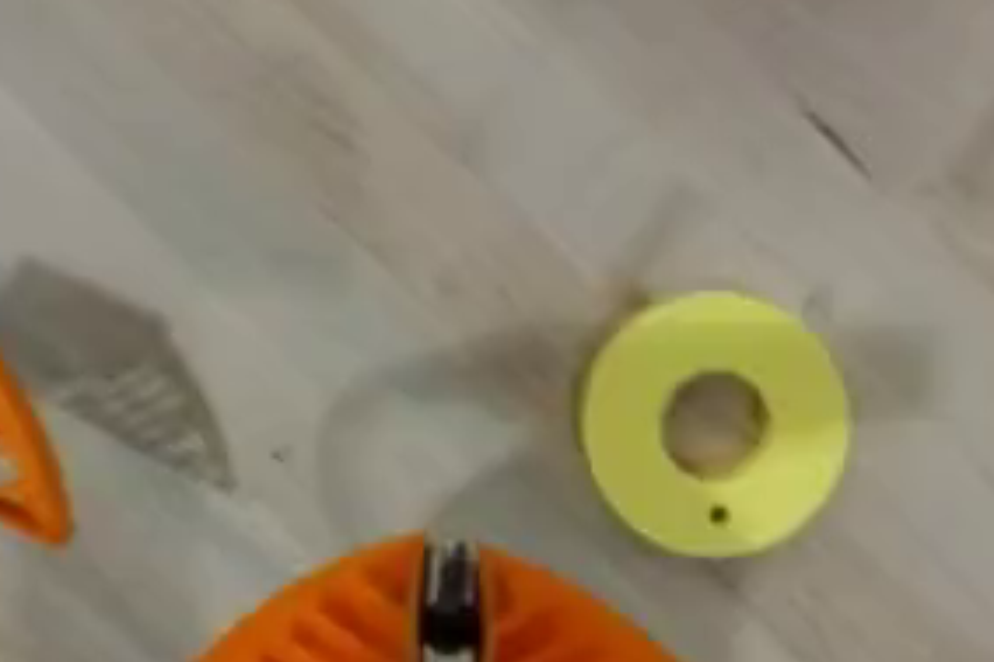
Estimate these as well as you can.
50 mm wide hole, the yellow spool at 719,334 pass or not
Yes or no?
no
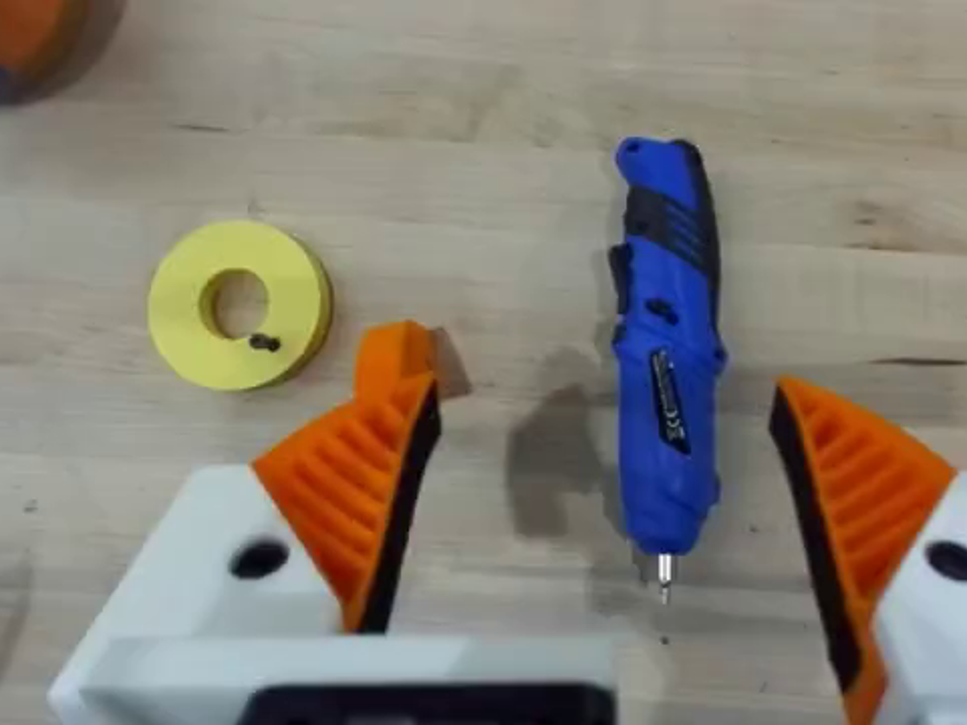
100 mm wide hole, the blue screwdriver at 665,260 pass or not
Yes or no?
yes
